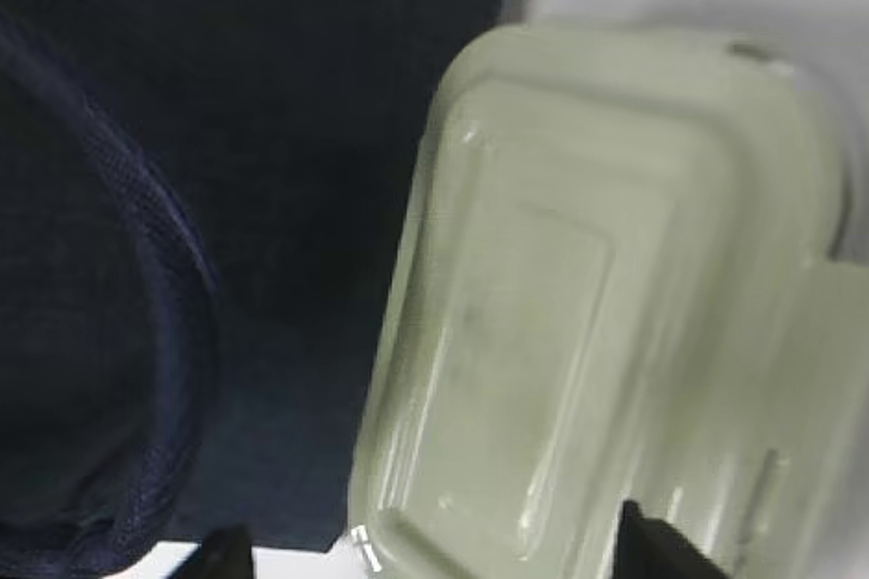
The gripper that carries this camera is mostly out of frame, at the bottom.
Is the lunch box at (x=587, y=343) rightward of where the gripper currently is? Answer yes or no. Yes.
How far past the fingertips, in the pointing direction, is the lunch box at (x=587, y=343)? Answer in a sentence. Depth-wise, along the approach, the lunch box at (x=587, y=343) lies in front of the fingers by 0.059 m.
